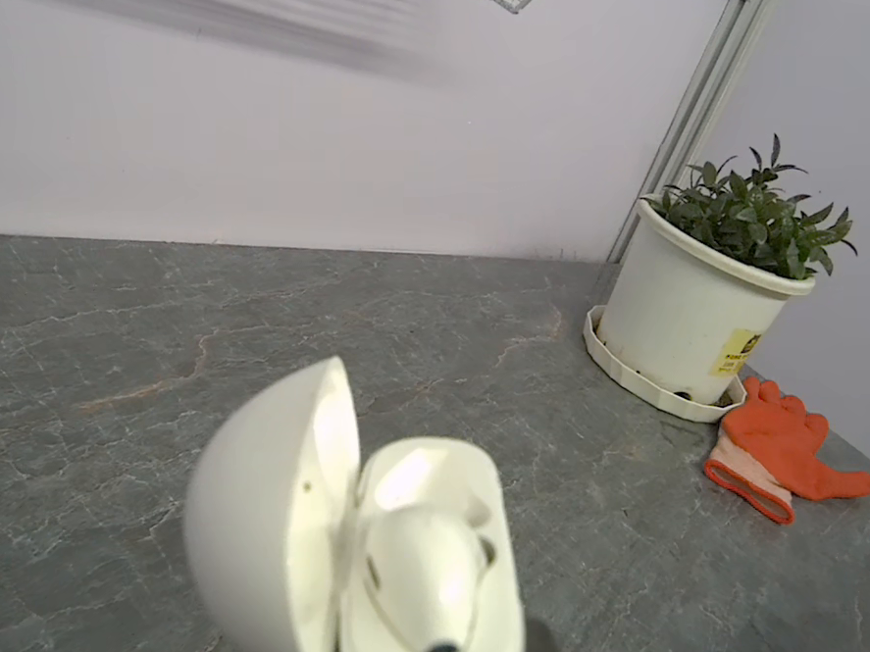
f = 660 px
Q1. quick q: the white charging case at x=282, y=497 or the white earbud, which is smaller in real life?
A1. white earbud

Q2. From the camera's view, to reach the white charging case at x=282, y=497, which way must the white earbud travel horizontally?
A2. left

